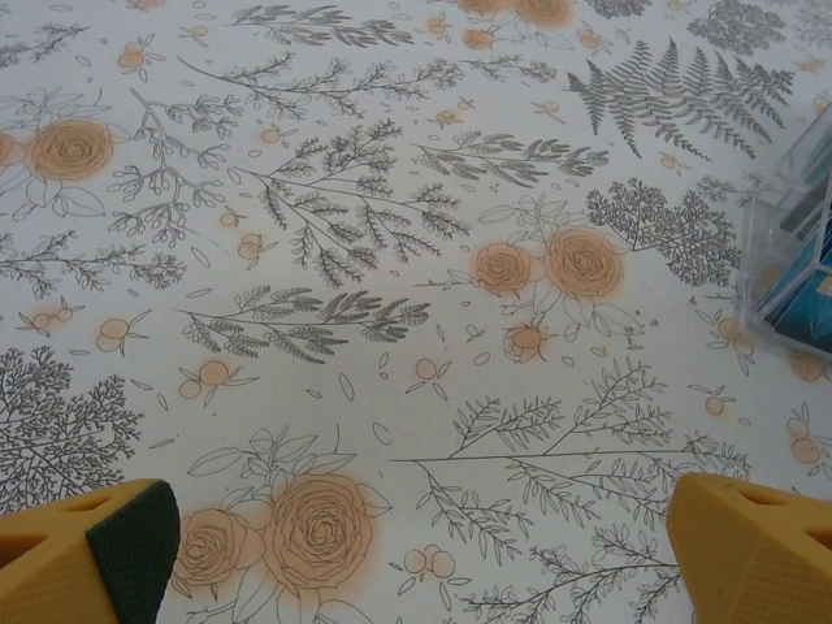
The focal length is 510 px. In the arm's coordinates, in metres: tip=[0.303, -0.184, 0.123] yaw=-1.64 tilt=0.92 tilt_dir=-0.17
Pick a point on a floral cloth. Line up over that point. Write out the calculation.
Floral cloth: pixel (373, 273)
Where the gripper would land: (385, 538)
Offset right in the image ≈ -0.008 m
Offset up in the image ≈ 0.115 m
Image right, in the arm's axes = (cos(yaw), sin(yaw)) = (cos(-1.64), sin(-1.64)) = (-0.069, -0.998)
Image up, in the arm's axes = (-sin(yaw), cos(yaw)) = (0.998, -0.069)
Move = offset right · image right + offset up · image up = -0.008 · (-0.069, -0.998) + 0.115 · (0.998, -0.069) = (0.115, 0.000) m
Target = tip + move = (0.303, -0.184) + (0.115, 0.000) = (0.418, -0.184) m
Distance to move = √(0.115² + 0.000²) = 0.115 m
Already lined up (within 0.02 m)? 0.115 ≥ 0.02, so no
